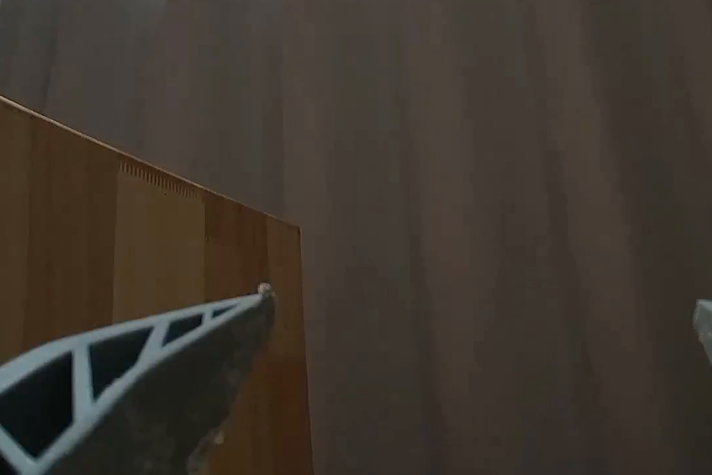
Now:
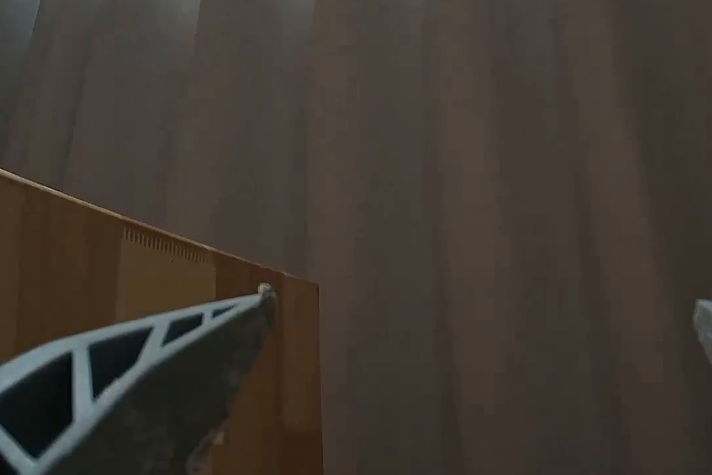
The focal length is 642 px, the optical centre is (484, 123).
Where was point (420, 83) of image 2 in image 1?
[391, 46]
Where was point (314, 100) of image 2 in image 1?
[286, 65]
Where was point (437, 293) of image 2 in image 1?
[412, 249]
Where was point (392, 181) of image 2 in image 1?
[365, 142]
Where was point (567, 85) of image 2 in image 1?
[535, 46]
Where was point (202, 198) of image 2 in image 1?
[178, 163]
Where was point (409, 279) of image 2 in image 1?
[384, 236]
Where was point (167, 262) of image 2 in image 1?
[160, 195]
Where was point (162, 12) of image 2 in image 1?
out of view
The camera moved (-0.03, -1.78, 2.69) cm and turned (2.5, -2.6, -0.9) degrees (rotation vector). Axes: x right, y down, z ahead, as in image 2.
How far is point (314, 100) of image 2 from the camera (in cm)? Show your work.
Same point in image 1: (286, 65)
Lens distortion: small
Corrected for the turn = (286, 65) rotated by (-2.5, 2.6, 0.9) degrees = (319, 91)
Shift in y = 91 − 100 = -9 px, too small to triangulate
Estimated depth ≈ 111.4 cm
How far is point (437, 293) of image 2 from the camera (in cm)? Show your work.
Same point in image 1: (412, 249)
Lens distortion: small
Corrected for the turn = (412, 249) rotated by (-2.5, 2.6, 0.9) degrees = (439, 277)
Shift in y = 277 − 293 = -16 px
Pixels from centre = 277 − 123 = 154 px
Depth = (focal length × move down − pixels from centre × move ahead) / shift = (642 × (-1.78) − 154 × 2.69) / (-16) = (-1142.76 − 414.26) / (-16) = -1557.02 / (-16) = 97.3 cm
